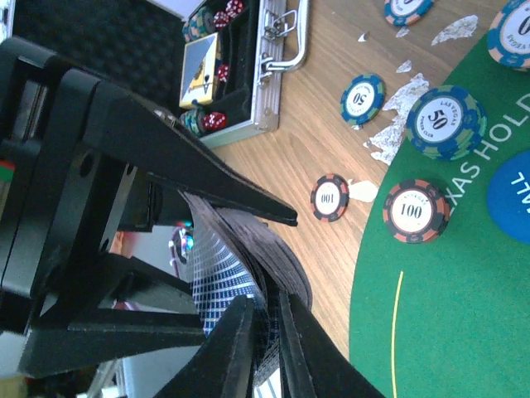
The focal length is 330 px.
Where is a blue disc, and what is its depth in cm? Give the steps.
Position in the image: (508, 191)
Opposite edges: (508, 160), (508, 235)
Span in the image = 235 - 160 = 75 px
True span ≈ 3.9 cm
Distance = focal length × true span / span in the image = 330 × 3.9 / 75 = 17.2 cm
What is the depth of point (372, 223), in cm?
23.4
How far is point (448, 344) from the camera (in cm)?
18.6
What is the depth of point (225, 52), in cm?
41.7
